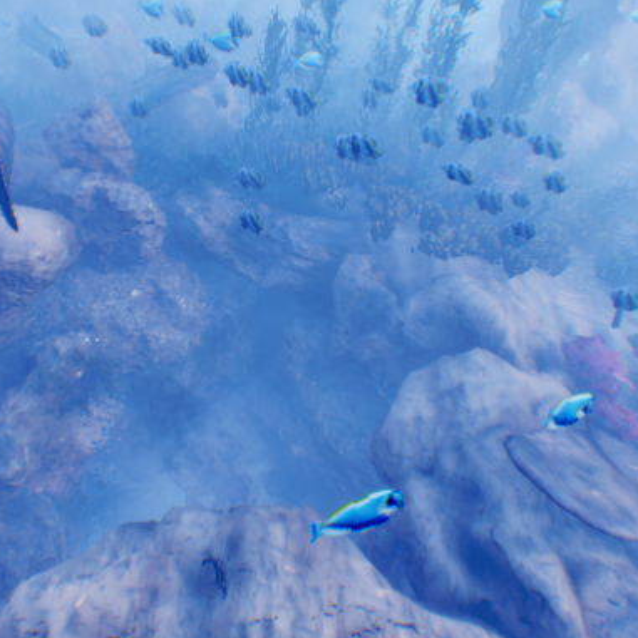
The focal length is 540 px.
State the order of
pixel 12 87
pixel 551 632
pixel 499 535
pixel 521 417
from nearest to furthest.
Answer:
1. pixel 551 632
2. pixel 499 535
3. pixel 521 417
4. pixel 12 87

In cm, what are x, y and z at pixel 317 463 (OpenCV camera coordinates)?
(-12, 352, 1387)

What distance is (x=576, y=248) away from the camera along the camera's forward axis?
16.1 meters

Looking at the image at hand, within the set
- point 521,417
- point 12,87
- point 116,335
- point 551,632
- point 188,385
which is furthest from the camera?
point 12,87

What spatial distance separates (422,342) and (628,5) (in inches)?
626

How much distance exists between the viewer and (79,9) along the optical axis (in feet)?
74.9

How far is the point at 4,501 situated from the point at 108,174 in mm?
7071

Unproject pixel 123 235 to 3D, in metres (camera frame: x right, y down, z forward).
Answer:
(-4.40, -1.89, 11.48)

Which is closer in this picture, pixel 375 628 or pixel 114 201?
pixel 375 628

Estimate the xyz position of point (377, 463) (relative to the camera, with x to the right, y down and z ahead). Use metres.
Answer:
(1.00, 2.55, 10.16)

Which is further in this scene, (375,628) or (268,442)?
(268,442)

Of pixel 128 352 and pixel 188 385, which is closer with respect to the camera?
pixel 128 352

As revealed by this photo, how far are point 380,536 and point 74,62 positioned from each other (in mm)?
16350

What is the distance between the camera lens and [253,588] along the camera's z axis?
6869 millimetres

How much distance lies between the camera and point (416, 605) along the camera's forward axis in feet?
24.3

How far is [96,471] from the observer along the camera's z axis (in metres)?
14.8

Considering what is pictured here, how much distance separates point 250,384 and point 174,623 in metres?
8.77

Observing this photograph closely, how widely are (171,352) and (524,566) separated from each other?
8619 mm

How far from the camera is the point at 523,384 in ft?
33.6

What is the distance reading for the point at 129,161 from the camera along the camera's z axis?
12.1 m

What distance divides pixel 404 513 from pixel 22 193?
9.70m

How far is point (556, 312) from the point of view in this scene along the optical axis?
1251cm

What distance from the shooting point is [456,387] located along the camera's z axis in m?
10.2
